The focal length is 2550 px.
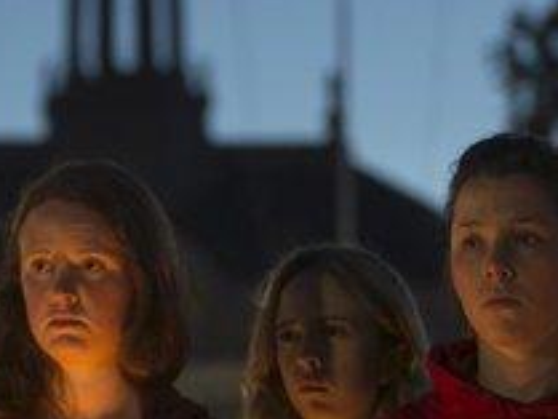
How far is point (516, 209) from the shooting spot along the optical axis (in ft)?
18.3

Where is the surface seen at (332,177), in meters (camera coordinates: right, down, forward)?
(1.55, -0.93, 74.44)

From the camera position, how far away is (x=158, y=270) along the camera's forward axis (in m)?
5.93

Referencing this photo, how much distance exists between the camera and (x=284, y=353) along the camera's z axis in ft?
21.6

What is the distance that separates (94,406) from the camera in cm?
593

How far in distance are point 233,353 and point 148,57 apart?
7.44 m

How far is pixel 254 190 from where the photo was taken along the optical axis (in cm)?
7295

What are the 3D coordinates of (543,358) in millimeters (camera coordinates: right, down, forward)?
(577, 327, 5605)

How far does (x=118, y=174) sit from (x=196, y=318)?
0.39 metres

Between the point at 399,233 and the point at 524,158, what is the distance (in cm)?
6749

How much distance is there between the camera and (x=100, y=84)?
58328 millimetres

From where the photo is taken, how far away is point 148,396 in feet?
19.4

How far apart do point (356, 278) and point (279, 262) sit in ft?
0.79

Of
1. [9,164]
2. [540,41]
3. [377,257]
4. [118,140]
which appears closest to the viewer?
[377,257]

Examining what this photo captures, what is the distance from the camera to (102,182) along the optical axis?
595 centimetres

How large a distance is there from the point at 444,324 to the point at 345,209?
1652cm

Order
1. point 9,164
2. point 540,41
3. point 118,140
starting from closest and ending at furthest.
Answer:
point 540,41 < point 118,140 < point 9,164

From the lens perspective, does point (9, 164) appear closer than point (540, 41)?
No

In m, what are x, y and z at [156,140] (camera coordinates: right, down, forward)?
(-3.00, -1.70, 62.24)

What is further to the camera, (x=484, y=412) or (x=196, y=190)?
(x=196, y=190)

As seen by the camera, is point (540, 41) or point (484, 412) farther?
point (540, 41)

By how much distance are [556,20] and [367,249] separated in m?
20.4

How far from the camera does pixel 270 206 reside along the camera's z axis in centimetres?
7284
